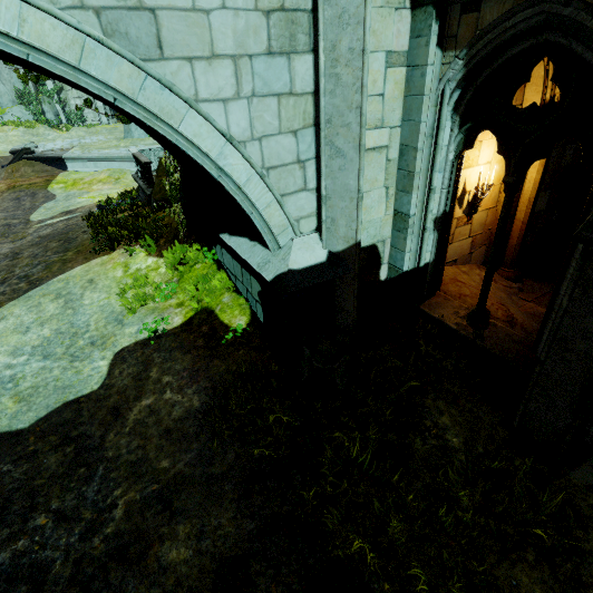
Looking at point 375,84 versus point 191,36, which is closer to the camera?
point 191,36

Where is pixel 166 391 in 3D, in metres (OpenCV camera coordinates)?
(-2.17, 1.59, 5.88)

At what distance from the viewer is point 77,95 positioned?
32.4m

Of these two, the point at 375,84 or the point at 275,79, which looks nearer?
the point at 275,79

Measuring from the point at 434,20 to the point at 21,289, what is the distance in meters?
10.2

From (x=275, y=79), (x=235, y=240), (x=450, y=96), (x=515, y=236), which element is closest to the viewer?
(x=275, y=79)

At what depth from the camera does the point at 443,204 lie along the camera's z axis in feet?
18.6

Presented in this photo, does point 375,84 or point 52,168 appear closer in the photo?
point 375,84

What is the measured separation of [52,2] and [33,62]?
0.56 meters

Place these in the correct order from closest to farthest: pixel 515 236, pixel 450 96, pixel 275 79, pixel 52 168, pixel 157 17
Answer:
pixel 157 17, pixel 275 79, pixel 450 96, pixel 515 236, pixel 52 168

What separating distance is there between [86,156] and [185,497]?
2047cm

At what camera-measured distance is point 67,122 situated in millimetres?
32697

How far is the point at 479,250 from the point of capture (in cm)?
786

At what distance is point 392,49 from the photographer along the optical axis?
4791 millimetres

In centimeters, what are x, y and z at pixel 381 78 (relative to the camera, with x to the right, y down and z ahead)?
(116, -297, 489)

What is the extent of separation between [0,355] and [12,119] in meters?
32.3

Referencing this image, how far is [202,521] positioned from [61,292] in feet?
21.9

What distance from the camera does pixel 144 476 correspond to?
4837mm

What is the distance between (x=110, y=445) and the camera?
5263 mm

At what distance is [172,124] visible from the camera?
13.4 ft

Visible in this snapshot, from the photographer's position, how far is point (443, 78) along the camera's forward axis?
4738 mm

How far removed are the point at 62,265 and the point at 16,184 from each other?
13029mm

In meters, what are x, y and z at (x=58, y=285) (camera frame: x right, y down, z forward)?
(-5.87, -0.26, 8.66)
